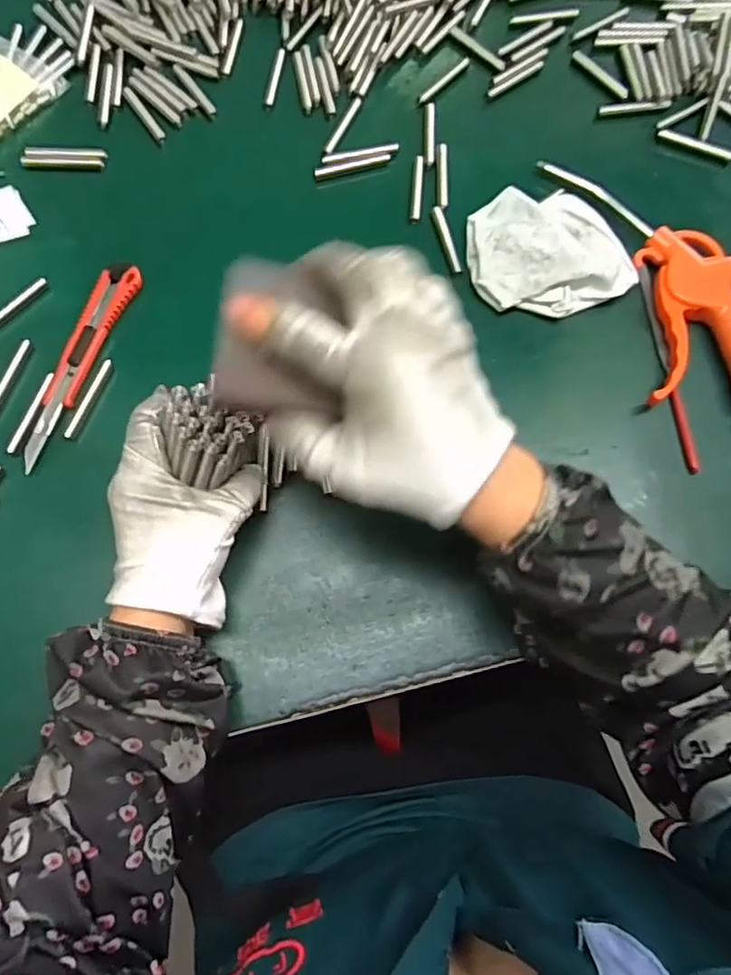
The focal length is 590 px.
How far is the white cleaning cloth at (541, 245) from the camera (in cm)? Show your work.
Opposite edges: (466, 265), (633, 265)
Actual span across the view: about 11.6 cm
Span in pixels = 633 - 466 = 167 px
Depth = focal length * actual span / span in pixels = 590 * 11.6 / 167 = 41.0 cm
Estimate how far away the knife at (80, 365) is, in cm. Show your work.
Opposite edges: (138, 267), (24, 463)
Actual span across the view: about 15.0 cm
Span in pixels = sqrt((138 - 24)^2 + (463 - 267)^2) = 227 px
Depth = focal length * actual span / span in pixels = 590 * 15.0 / 227 = 39.0 cm
